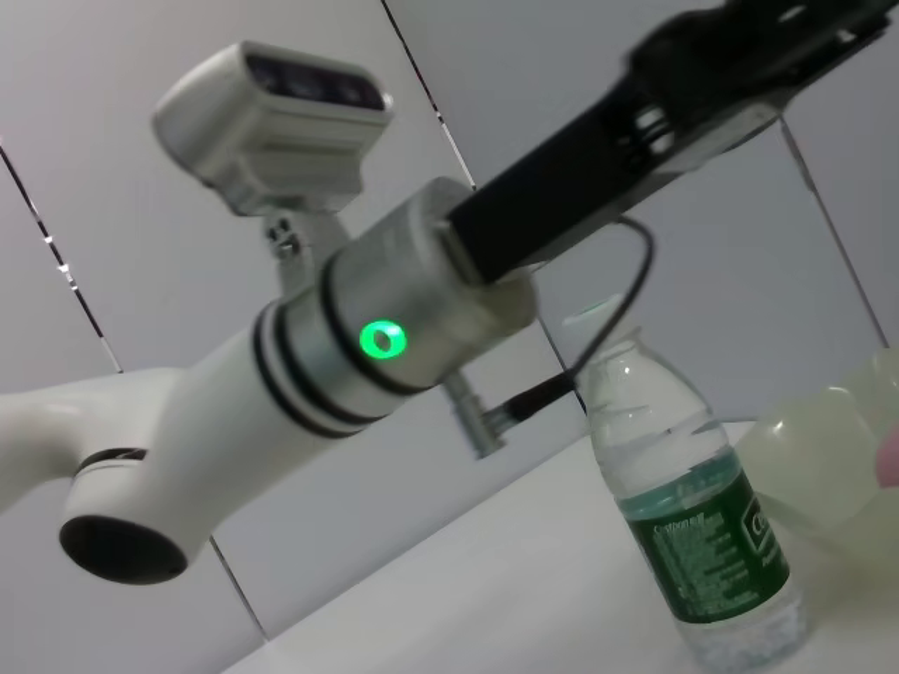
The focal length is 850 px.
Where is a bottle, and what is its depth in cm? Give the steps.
Position in the image: (669, 464)
Edge pixels: (630, 528), (742, 472)
Span in pixels = sqrt((742 - 630)^2 + (528 - 472)^2) = 125 px
Physical span ≈ 5.6 cm
Distance from the camera = focal length * physical span / span in pixels = 850 * 5.6 / 125 = 38.1 cm
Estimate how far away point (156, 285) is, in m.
0.786
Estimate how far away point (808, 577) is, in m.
0.438
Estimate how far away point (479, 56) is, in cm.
81.6
